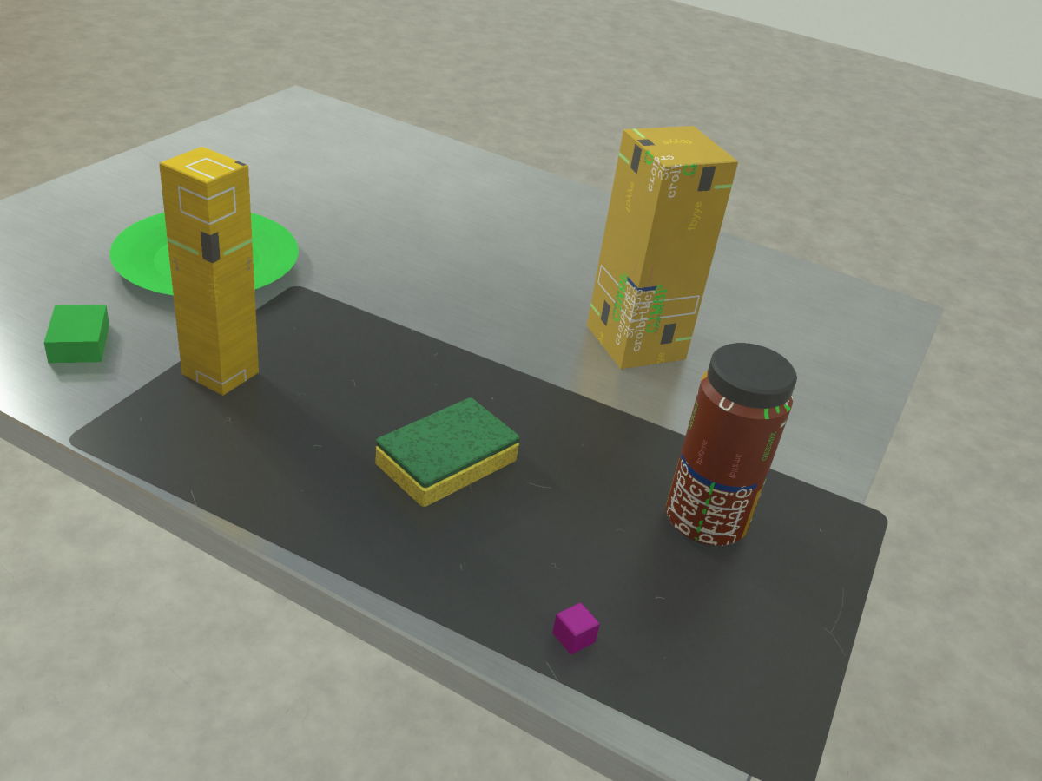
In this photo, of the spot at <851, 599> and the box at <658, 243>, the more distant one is the box at <658, 243>.
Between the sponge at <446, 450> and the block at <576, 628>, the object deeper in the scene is the sponge.
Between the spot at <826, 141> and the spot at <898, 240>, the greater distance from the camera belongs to the spot at <826, 141>.
